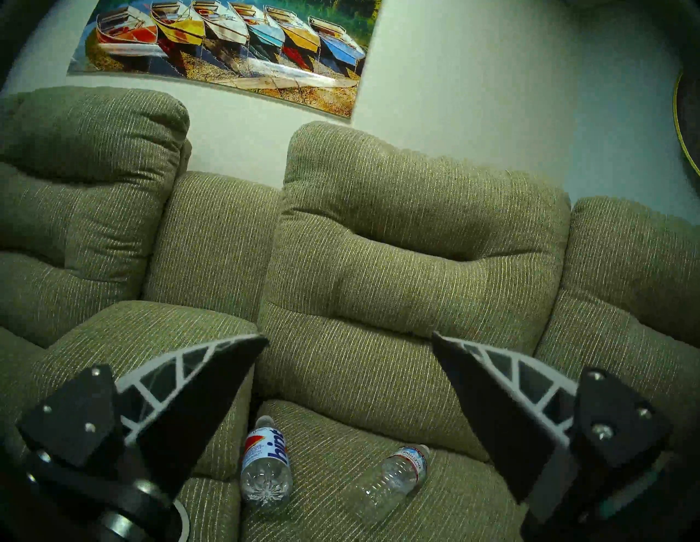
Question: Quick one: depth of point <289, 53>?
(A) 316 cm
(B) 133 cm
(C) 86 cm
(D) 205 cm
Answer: C

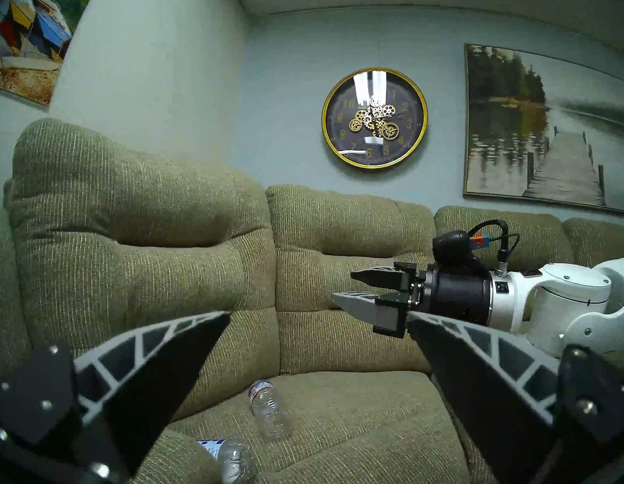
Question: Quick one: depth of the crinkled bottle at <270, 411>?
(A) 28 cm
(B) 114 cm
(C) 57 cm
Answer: C

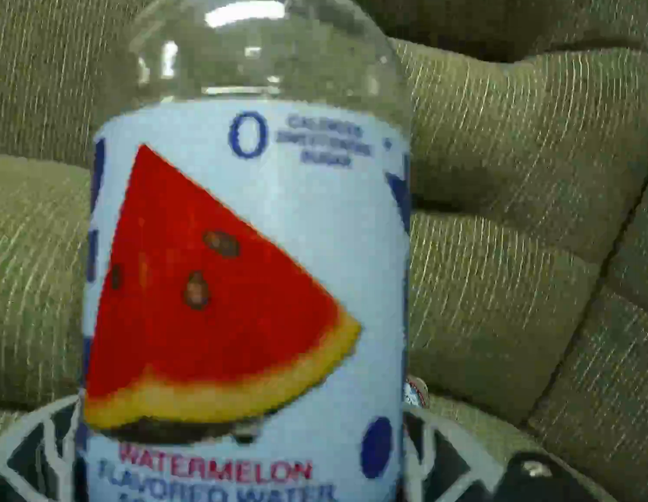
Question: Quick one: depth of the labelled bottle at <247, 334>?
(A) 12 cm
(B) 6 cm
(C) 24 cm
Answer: B

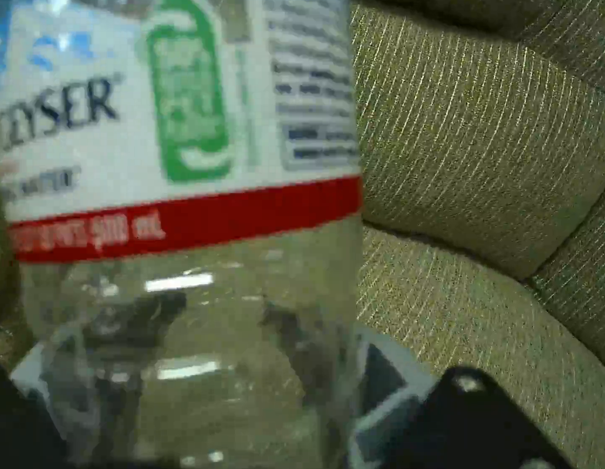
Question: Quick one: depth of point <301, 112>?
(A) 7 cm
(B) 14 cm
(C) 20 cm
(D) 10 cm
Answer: A

